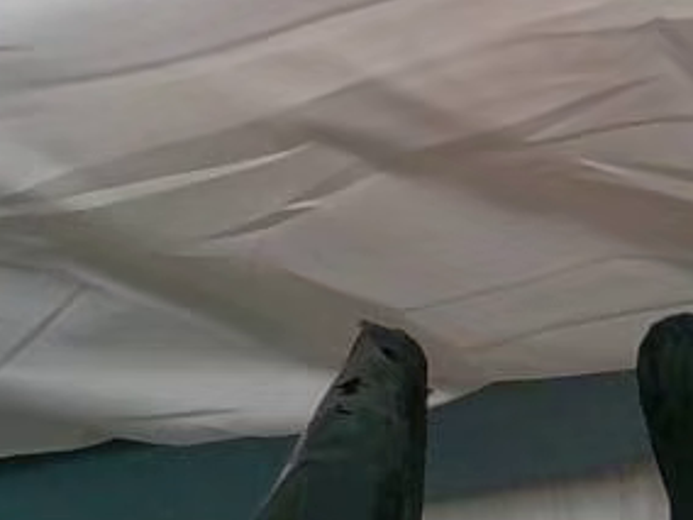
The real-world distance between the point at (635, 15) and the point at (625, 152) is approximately 4.9 centimetres.
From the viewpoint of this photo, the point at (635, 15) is 26.3 centimetres away.
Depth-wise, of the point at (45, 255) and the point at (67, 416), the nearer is the point at (45, 255).
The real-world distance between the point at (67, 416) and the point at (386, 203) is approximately 16.4 centimetres.
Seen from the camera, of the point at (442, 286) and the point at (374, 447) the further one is the point at (442, 286).
